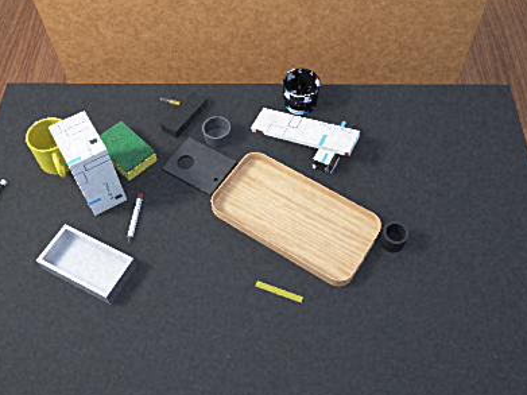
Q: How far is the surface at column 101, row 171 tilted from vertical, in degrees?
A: 0
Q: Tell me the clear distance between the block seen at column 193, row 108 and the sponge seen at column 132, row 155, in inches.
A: 2.1
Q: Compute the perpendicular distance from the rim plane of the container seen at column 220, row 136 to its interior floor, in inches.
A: 1.3
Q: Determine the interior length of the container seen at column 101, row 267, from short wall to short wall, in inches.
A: 5.4
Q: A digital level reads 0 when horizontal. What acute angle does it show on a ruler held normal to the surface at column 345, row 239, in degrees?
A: 90
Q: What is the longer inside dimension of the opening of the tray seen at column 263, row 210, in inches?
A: 11.7
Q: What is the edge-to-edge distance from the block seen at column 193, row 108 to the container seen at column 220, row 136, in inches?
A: 1.6
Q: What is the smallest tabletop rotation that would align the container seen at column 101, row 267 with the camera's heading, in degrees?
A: 61
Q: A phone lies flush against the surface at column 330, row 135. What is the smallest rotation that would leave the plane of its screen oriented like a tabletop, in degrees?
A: 12
